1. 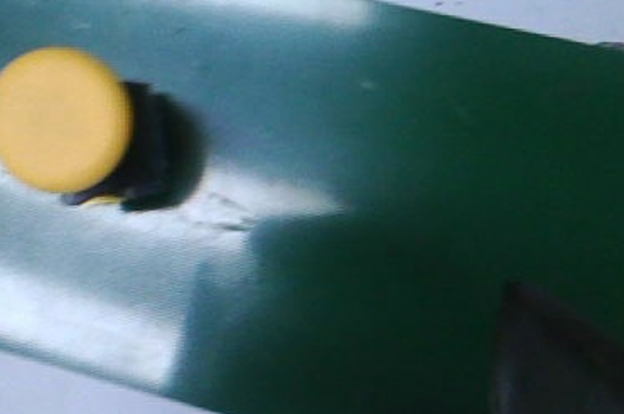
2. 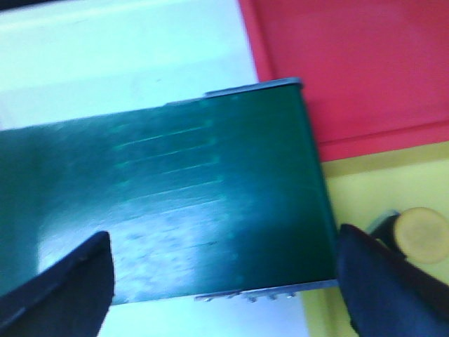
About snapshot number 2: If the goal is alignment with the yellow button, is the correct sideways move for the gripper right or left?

right

